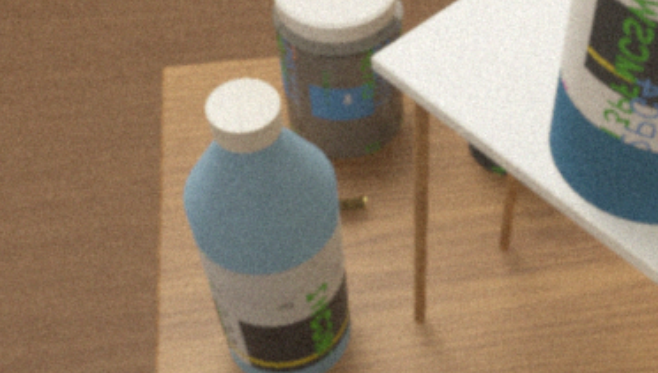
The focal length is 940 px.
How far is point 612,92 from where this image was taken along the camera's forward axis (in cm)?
29.0

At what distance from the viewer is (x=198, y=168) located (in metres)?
0.429

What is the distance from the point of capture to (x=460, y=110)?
0.368 meters

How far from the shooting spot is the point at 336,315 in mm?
496

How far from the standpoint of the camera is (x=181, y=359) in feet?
1.763

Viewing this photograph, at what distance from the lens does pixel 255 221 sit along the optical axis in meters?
0.414

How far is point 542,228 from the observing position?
573 millimetres

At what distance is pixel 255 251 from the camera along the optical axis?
16.53 inches
